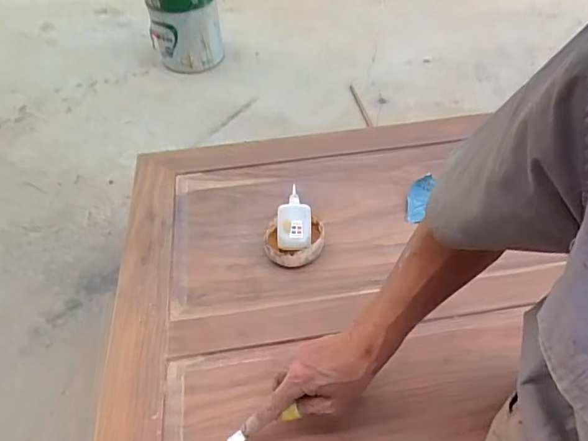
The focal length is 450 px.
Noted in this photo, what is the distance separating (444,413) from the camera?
0.542 meters

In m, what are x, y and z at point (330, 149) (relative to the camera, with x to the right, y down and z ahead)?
(0.079, -0.154, 0.976)

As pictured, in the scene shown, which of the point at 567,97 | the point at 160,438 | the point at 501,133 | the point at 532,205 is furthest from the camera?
the point at 160,438

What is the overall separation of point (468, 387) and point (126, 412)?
42.8 centimetres

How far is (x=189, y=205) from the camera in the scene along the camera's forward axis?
87.1 cm

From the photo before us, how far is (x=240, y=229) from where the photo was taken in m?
0.799

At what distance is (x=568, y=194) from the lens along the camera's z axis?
0.264 m

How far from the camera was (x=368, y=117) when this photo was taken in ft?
6.894

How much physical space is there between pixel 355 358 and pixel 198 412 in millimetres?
216

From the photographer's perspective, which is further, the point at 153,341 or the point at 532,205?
the point at 153,341

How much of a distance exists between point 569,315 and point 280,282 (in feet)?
1.634

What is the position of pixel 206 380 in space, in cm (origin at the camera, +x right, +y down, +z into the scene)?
(-11.4, 20.7, 58.3)

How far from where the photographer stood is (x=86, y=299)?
4.221 feet

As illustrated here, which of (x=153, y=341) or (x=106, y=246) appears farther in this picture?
(x=106, y=246)

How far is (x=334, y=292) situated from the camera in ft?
2.243

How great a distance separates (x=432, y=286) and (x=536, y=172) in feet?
0.687

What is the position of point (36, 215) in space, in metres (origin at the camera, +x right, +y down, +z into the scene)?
(-0.952, -0.020, 1.668)

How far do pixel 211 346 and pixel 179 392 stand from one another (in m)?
0.074

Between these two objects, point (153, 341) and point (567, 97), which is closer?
point (567, 97)

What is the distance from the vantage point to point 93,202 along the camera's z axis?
5.475 feet

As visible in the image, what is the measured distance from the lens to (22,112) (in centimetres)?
229.5

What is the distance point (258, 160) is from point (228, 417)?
554 millimetres

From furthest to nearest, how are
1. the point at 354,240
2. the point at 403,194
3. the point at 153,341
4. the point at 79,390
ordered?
1. the point at 79,390
2. the point at 403,194
3. the point at 354,240
4. the point at 153,341
